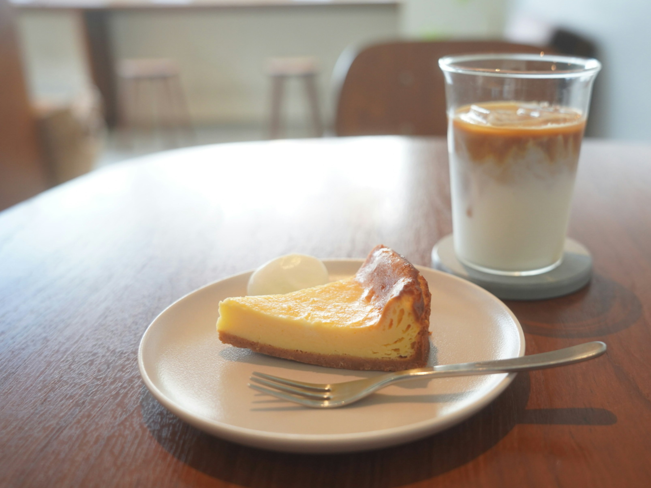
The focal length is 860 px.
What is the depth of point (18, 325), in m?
0.467
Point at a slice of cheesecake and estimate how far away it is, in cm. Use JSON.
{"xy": [341, 320], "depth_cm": 42.0}
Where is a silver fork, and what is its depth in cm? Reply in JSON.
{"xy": [385, 379], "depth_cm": 38.5}
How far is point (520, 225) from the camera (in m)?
0.508
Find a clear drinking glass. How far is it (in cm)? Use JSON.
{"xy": [513, 156], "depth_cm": 48.9}
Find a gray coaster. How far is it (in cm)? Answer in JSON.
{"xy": [521, 285], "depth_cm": 50.1}
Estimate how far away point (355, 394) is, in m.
0.379
